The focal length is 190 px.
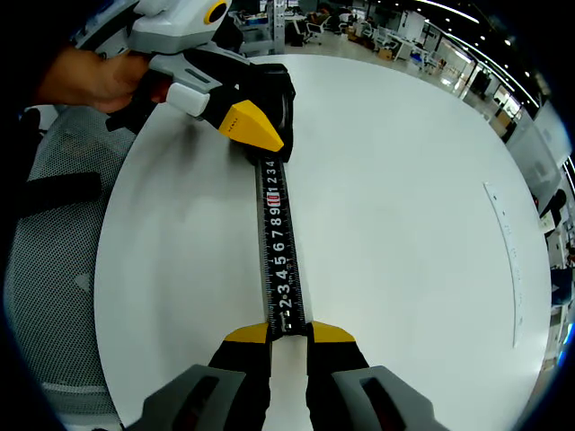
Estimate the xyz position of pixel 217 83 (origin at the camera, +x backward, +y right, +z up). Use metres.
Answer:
(-0.117, -0.060, 0.122)

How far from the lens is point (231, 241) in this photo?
149 millimetres

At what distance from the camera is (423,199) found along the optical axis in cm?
16.8

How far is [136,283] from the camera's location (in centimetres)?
13.1

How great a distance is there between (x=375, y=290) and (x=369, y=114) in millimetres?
231

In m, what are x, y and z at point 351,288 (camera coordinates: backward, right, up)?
(-0.137, 0.048, -0.046)

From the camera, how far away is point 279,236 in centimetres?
12.9

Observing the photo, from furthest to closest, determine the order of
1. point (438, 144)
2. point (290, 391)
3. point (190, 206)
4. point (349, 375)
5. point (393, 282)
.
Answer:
point (438, 144) → point (190, 206) → point (393, 282) → point (290, 391) → point (349, 375)

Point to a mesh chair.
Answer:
(55, 269)

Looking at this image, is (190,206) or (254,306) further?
(190,206)

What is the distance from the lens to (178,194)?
0.542ft

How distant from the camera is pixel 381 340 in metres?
0.12

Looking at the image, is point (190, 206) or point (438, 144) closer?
point (190, 206)

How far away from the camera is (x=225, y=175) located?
173mm

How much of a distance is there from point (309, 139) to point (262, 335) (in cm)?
18.8

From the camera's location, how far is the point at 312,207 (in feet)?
0.53

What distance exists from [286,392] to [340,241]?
13.1 cm

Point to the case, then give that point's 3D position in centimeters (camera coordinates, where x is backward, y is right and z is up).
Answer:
(273, 84), at (-12.9, -1.4, 12.3)

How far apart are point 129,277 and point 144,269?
23 millimetres
